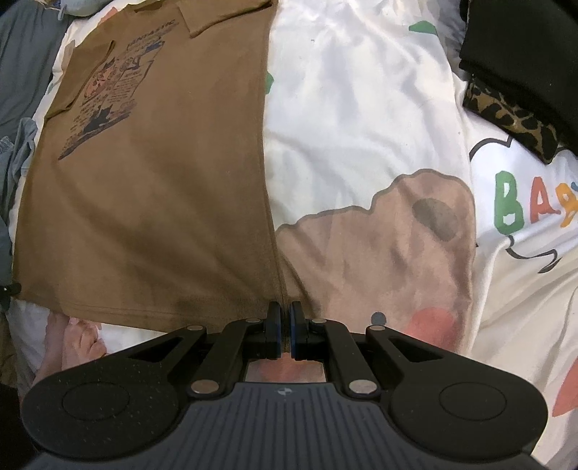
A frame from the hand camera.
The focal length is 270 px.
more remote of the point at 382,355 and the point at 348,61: the point at 348,61
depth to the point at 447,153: 157 mm
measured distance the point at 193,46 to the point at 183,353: 363 mm
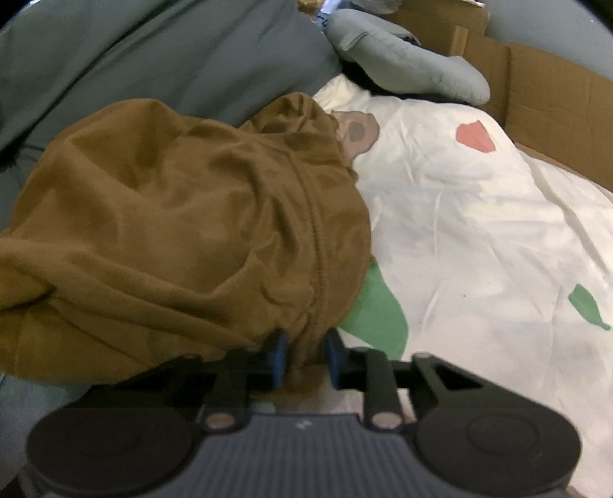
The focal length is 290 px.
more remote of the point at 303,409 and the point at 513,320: the point at 513,320
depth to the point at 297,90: 315 mm
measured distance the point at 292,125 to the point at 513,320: 260 mm
